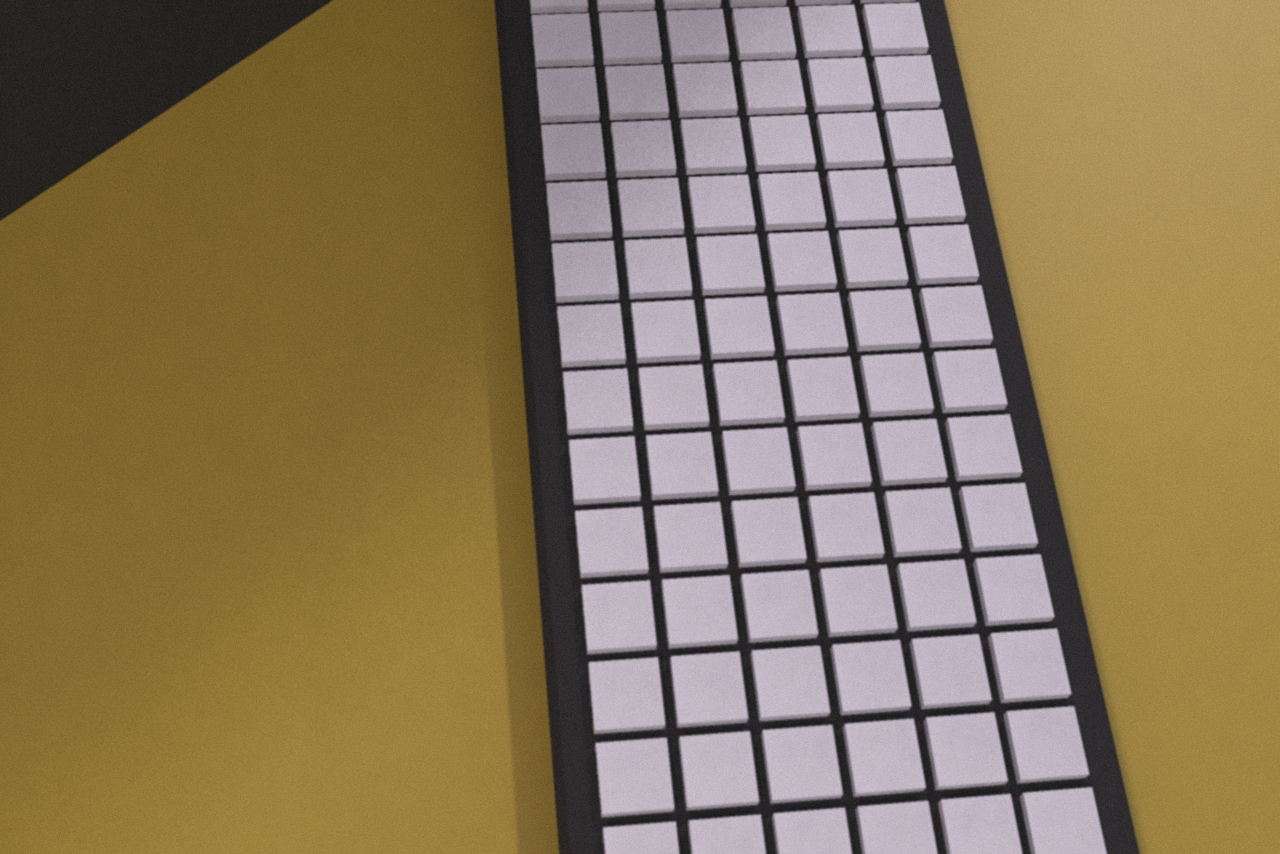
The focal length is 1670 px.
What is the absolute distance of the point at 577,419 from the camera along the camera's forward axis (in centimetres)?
41.2

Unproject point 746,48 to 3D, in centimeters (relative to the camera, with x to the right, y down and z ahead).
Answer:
(3.0, -10.6, 46.8)

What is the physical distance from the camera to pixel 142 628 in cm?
39.8

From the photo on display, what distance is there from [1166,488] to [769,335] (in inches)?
4.36

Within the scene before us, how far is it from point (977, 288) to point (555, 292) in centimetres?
11.0

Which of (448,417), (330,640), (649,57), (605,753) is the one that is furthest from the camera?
(649,57)

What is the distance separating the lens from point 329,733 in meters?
0.390

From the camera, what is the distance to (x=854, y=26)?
1.555 ft

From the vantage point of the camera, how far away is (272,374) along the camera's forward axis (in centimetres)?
43.1

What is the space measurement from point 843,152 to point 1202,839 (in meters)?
0.197

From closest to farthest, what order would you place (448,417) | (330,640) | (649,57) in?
(330,640), (448,417), (649,57)

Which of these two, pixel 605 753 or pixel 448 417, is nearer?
pixel 605 753

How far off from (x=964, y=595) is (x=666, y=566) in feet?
0.233

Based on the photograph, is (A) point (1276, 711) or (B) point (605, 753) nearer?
(B) point (605, 753)

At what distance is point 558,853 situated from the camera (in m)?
0.381

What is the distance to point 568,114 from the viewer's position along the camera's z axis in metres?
0.453

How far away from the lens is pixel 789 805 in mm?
375

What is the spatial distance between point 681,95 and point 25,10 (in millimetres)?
169

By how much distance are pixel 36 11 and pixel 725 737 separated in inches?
9.38

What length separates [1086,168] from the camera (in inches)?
18.82

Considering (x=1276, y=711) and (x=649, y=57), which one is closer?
(x=1276, y=711)

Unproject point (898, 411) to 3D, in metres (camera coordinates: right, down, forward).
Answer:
(0.065, -0.004, 0.420)

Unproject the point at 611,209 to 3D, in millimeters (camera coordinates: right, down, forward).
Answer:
(-8, -58, 444)
